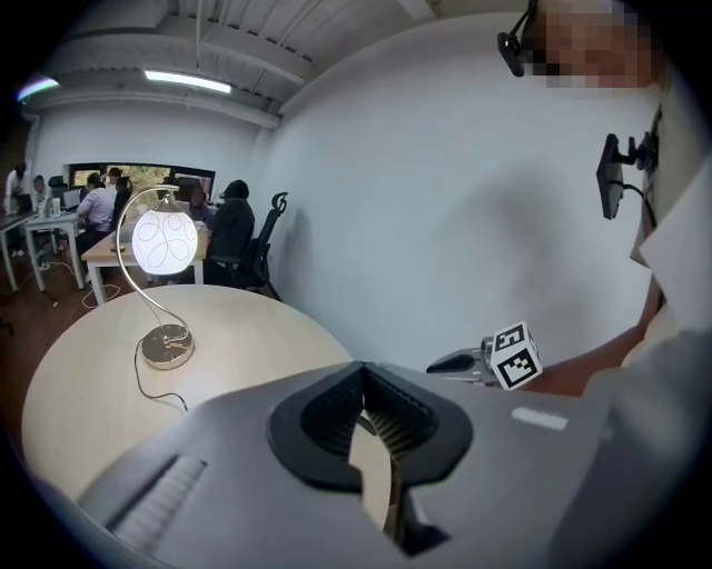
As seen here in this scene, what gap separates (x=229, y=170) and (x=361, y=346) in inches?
146.49

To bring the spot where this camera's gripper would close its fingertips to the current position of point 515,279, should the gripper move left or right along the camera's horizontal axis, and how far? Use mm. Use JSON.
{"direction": "right", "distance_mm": 510}

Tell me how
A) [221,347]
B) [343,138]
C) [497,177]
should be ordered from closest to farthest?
[221,347], [497,177], [343,138]

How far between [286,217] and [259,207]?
1.21 metres

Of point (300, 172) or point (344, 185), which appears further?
point (300, 172)

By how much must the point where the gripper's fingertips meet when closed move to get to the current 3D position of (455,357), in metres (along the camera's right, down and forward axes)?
(0.182, 0.095, 0.178)

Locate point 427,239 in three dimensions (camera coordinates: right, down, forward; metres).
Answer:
(0.281, -0.174, 0.648)

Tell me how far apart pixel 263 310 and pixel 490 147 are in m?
1.07

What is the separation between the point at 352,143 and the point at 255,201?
2334 millimetres

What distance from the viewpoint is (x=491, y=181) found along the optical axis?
0.46 m

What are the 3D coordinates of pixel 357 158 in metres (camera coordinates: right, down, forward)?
(-0.007, -0.756, 0.891)

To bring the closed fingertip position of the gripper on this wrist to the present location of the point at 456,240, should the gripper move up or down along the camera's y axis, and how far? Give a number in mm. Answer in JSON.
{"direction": "up", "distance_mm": 209}

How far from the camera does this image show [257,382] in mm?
338

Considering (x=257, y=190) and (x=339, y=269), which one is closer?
(x=339, y=269)

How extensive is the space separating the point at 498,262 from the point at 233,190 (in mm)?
1777

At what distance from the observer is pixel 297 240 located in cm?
139.3

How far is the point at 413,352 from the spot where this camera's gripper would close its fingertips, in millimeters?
688

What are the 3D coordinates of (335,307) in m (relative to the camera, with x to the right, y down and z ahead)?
(-0.149, 0.162, 1.061)

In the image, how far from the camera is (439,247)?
24.25 inches

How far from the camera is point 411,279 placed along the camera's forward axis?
707 mm

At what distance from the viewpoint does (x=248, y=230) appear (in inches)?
45.75

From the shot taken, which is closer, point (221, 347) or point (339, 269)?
point (221, 347)

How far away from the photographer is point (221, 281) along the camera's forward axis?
3.491 feet

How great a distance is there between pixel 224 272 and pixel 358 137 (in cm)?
132.1

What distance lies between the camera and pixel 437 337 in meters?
0.63

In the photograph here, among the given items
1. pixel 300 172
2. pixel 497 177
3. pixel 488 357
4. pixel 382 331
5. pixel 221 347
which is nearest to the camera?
pixel 488 357

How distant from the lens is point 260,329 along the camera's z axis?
50.0 centimetres
